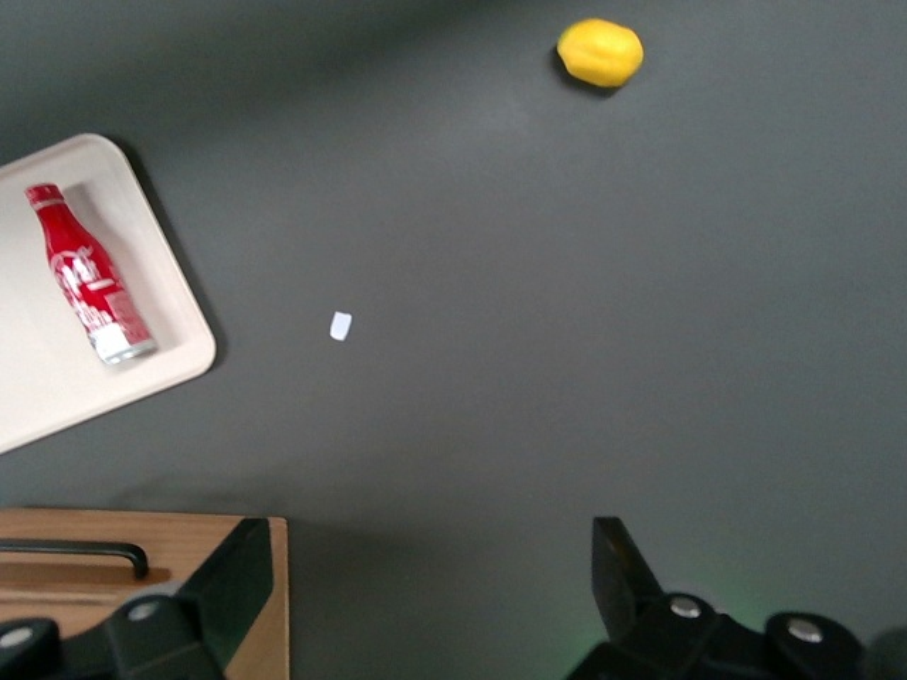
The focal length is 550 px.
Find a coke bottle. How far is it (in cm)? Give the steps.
Location: (94, 289)
Endpoints: (38, 185), (131, 357)
Size in the image = √((131 − 38)² + (357 − 185)²) = 196 px
Physical size ≈ 19.3 cm
Depth = focal length × physical size ÷ size in the image = 550 × 19.3 ÷ 196 = 54.2 cm
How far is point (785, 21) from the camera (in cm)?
55.6
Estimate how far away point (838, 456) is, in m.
0.638
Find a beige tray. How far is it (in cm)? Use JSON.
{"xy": [44, 383], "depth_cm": 60.1}
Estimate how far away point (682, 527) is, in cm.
64.7
